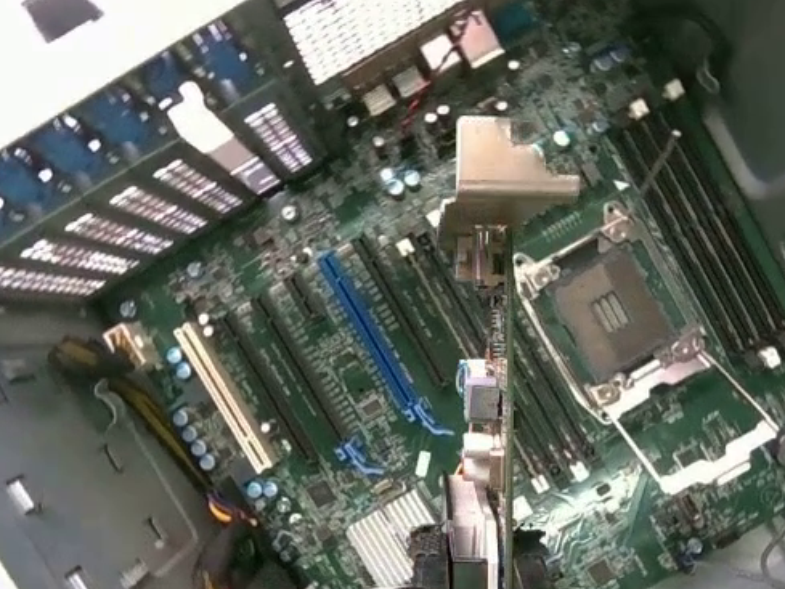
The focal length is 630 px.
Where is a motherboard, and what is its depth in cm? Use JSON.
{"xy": [312, 334], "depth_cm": 33.5}
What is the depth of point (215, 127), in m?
0.233
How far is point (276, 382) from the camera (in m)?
0.336
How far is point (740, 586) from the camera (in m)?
0.356
